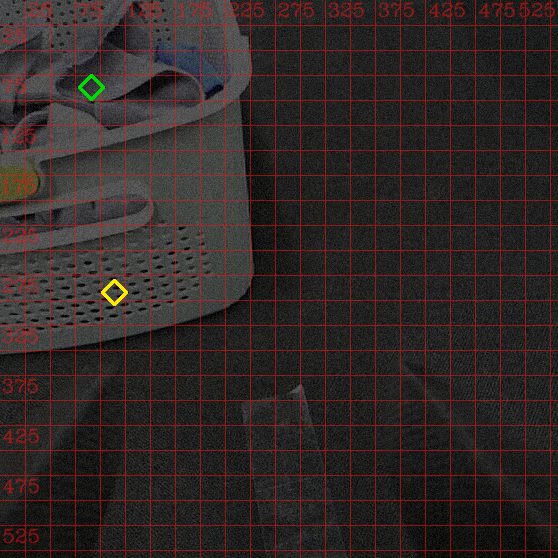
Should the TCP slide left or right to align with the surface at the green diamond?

left

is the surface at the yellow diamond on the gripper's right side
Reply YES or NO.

NO

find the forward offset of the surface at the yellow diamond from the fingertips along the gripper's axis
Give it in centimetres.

25.0 cm

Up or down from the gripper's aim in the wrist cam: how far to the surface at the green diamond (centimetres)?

3.3 cm up

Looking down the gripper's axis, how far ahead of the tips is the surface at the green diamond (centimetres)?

38.0 cm

